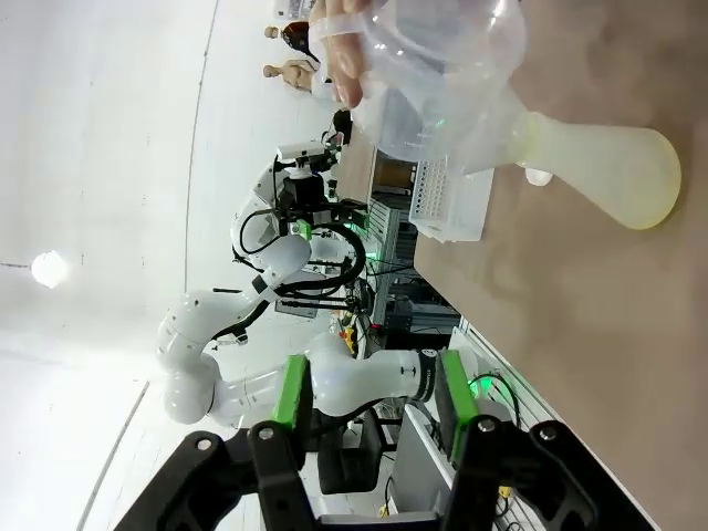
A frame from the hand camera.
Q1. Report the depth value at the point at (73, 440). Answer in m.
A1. 2.475

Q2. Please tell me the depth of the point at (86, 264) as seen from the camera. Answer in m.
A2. 4.190

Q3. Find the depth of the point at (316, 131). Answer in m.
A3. 4.512

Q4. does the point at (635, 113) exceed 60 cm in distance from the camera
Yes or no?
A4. no

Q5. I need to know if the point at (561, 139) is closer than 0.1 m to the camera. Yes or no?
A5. no

